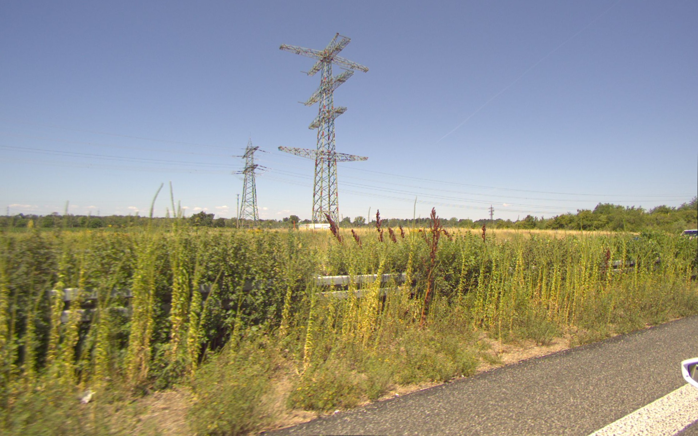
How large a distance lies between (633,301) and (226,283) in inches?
268

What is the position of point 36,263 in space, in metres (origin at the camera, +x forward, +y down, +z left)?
(3.28, 0.38, 2.89)

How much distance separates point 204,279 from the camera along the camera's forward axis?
3.80 meters

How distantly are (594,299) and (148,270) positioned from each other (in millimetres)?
6477

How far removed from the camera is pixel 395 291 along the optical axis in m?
4.62

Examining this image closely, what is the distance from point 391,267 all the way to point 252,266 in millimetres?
1910

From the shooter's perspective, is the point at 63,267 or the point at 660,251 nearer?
the point at 63,267

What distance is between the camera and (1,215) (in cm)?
273

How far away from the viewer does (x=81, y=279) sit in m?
3.44

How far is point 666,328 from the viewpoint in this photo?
17.1ft

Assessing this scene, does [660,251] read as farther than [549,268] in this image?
Yes

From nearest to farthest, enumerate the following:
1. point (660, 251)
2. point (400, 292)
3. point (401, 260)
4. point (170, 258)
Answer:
point (170, 258)
point (400, 292)
point (401, 260)
point (660, 251)

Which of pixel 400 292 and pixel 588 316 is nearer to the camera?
pixel 400 292

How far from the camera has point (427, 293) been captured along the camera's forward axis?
4.97 m

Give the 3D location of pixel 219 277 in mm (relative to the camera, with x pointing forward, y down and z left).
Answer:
(3460, 523, 1277)

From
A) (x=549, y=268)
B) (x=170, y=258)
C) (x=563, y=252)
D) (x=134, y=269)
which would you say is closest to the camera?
(x=134, y=269)

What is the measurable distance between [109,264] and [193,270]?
122 cm

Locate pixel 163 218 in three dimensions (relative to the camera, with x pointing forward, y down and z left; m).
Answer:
(3.43, -0.02, 1.80)

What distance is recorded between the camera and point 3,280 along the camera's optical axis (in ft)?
9.73

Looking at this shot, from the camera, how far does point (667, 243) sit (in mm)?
9284

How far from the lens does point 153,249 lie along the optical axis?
3.83 meters

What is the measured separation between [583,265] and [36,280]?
7612 mm

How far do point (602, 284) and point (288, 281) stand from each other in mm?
5980
